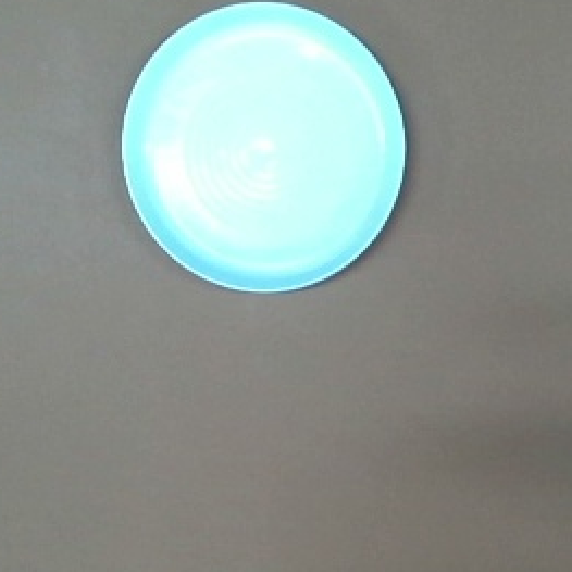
Teleop here, how wide is the light blue plate @ (266, 120) so I can set the jaws? (Unit: mm) Tell me briefly.

I'd say 186 millimeters.

